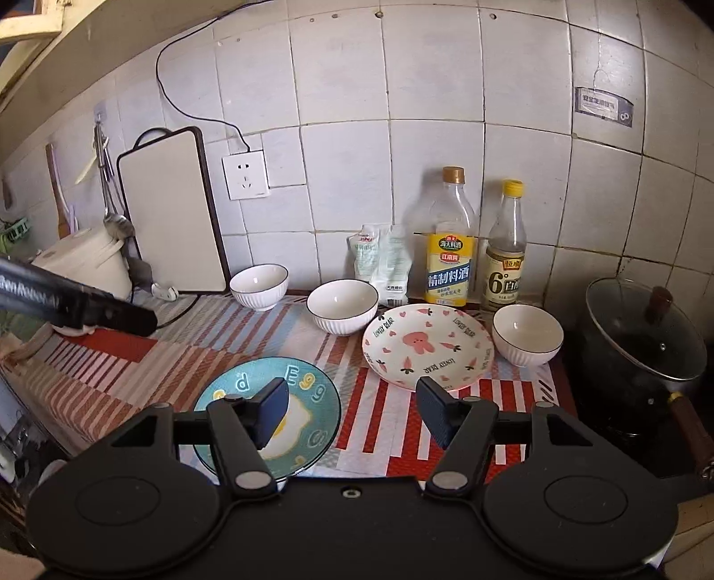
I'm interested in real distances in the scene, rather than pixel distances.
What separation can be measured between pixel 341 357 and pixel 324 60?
0.486m

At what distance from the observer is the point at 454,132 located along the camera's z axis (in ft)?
1.485

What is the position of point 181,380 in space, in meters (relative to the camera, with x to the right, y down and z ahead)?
(-0.286, 0.117, 0.500)

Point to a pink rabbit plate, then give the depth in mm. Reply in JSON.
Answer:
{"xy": [428, 352], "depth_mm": 504}

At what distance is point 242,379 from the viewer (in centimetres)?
45.5

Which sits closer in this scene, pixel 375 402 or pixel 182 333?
pixel 375 402

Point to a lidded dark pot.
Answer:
(643, 338)

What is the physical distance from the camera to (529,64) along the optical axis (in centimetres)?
35.0

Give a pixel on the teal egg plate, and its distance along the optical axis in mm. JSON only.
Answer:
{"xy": [312, 423], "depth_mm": 400}

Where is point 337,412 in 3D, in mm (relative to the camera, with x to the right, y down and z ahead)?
(-17, 121, 387)

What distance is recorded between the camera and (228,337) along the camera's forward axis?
0.581m

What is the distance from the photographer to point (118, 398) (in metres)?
0.465

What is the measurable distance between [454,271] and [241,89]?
49.0cm

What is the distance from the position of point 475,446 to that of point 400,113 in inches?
20.37

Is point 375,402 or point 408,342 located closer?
point 375,402

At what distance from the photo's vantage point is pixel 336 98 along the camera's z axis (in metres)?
0.459

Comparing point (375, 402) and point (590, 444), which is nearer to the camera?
point (590, 444)

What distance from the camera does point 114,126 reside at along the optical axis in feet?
1.768

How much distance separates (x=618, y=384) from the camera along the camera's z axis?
1.124 ft

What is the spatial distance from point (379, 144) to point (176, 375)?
51.7cm
